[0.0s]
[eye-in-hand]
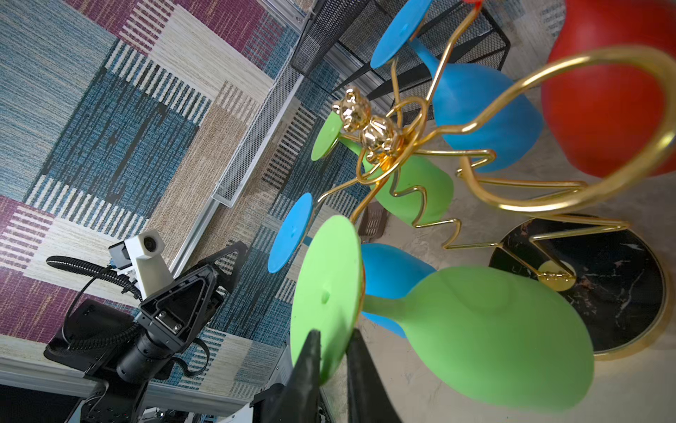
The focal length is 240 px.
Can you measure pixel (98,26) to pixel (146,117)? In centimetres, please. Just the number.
18.7
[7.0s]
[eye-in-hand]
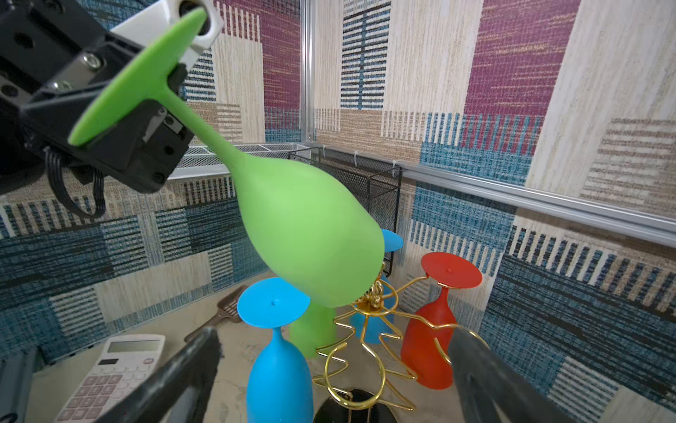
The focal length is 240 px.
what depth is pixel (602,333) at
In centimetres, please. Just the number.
41.1
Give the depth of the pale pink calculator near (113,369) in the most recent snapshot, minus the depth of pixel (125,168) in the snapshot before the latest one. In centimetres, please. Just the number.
-10.3
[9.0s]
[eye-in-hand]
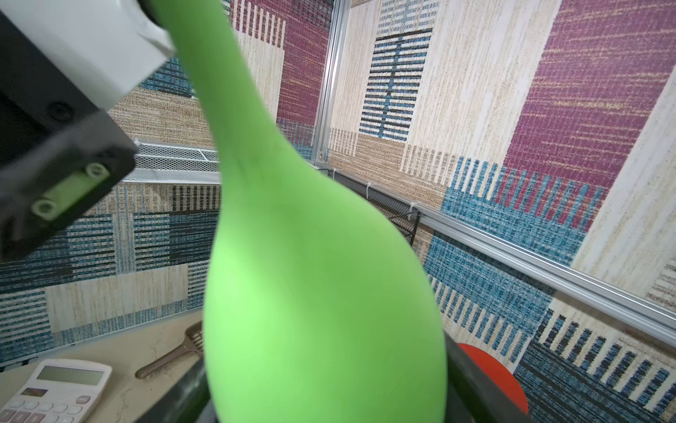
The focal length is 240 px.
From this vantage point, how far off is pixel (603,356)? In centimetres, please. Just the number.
34.7
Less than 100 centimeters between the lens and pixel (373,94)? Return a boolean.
true
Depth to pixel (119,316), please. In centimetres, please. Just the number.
58.7
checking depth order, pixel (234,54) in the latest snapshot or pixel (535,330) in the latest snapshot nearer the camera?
pixel (234,54) in the latest snapshot
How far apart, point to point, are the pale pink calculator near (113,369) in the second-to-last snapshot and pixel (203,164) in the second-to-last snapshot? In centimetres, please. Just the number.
44.5
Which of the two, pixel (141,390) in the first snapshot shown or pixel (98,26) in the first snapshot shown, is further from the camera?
pixel (98,26) in the first snapshot shown
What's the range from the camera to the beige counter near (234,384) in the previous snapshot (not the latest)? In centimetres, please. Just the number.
47.6
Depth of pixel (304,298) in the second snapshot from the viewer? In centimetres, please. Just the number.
25.9
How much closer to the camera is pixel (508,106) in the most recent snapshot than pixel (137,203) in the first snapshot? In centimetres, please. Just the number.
18.9
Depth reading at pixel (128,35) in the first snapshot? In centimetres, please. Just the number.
54.0
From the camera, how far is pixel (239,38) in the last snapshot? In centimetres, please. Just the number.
55.2
